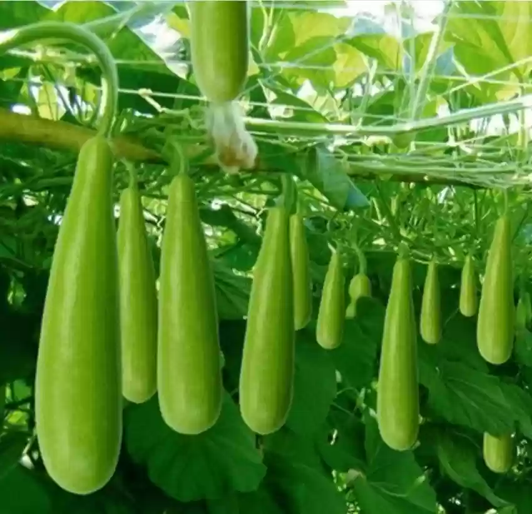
The distance between the lens and the gourd stem at pixel (360, 258) is 2.5 m.
The camera sees the hanging gourd at pixel (82, 307) at a depth of 1.4 m.
Of pixel (227, 20) and the large green leaf at pixel (194, 453), the one farther from the camera is the large green leaf at pixel (194, 453).
The distance from the camera to pixel (80, 183) comes out to 1.4 m.
From the lens, pixel (166, 330) is about 1.5 m away.
The z-distance from the camera to pixel (492, 399) is 3.1 m.
